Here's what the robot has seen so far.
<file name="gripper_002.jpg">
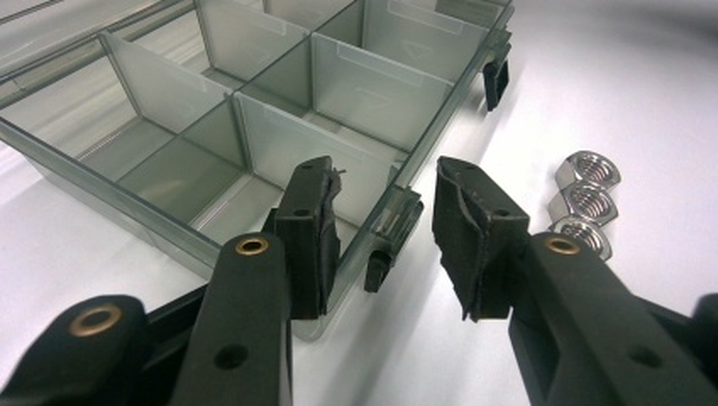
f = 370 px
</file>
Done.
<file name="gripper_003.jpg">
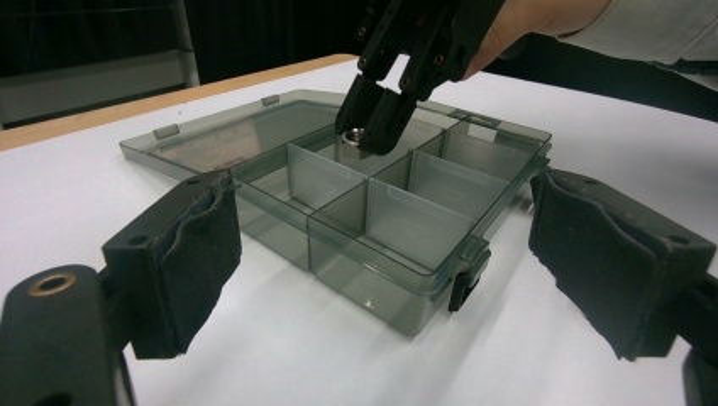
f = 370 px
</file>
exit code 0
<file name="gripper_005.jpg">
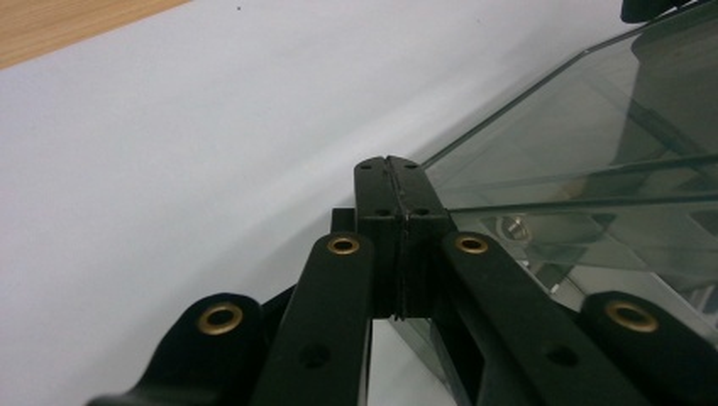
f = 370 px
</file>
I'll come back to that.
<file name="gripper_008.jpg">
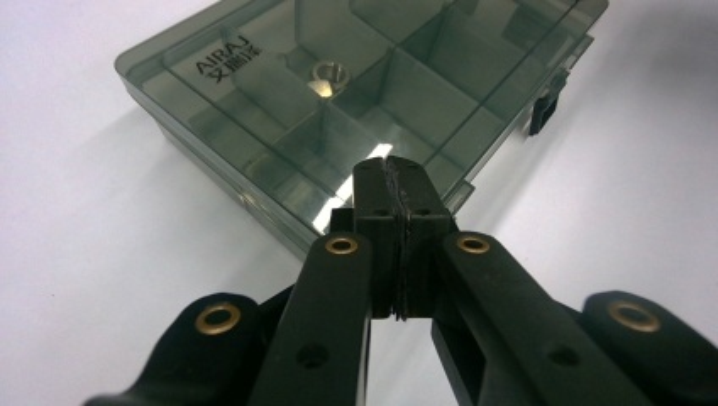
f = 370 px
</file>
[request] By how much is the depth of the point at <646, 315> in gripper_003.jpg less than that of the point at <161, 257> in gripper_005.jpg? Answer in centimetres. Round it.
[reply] 10
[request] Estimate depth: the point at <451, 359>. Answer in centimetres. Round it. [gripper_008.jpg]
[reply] 7
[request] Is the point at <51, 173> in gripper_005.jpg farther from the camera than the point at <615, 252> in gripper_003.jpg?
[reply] yes
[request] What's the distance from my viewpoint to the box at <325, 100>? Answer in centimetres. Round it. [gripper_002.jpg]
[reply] 17
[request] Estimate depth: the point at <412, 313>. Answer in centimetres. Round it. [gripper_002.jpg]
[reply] 13
